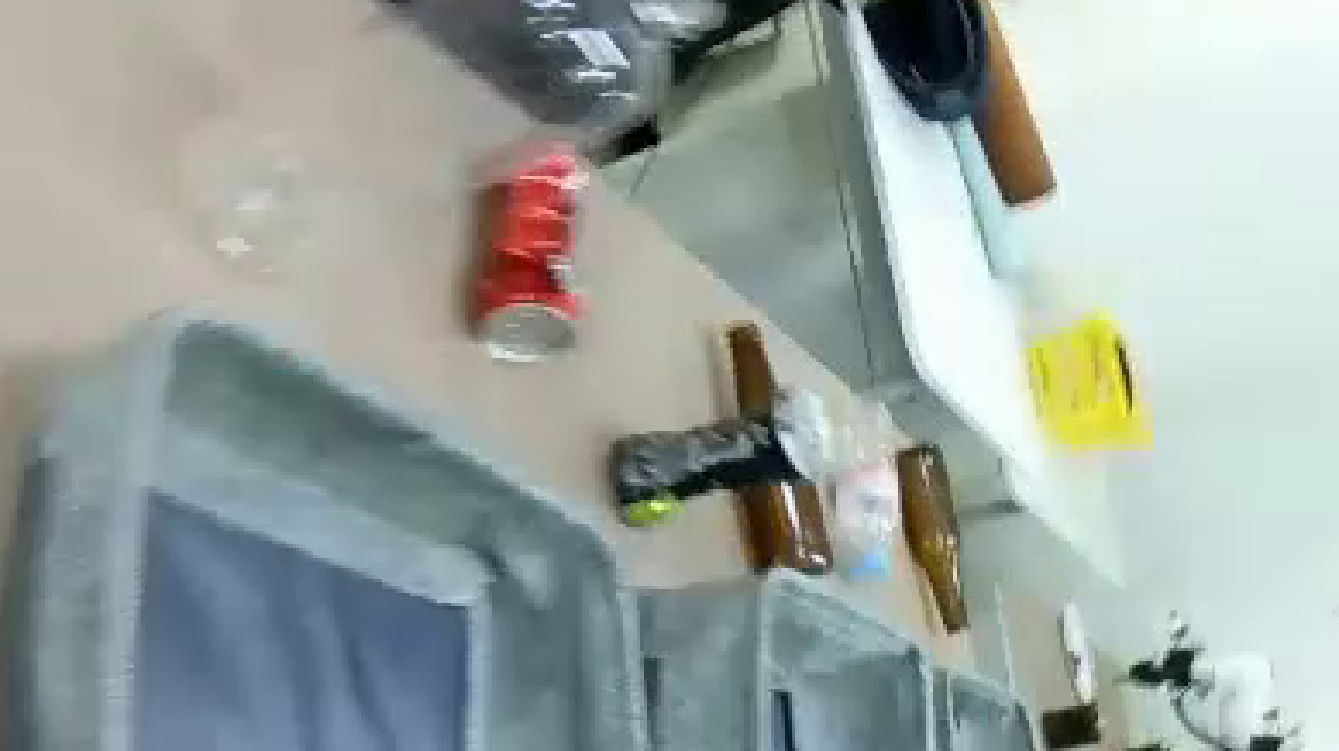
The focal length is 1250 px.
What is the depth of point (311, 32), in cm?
57.1
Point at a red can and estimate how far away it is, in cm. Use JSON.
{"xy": [528, 277], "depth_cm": 63.9}
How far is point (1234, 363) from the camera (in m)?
3.745
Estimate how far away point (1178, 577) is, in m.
3.711
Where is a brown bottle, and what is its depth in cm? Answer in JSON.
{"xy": [924, 484], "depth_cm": 124.7}
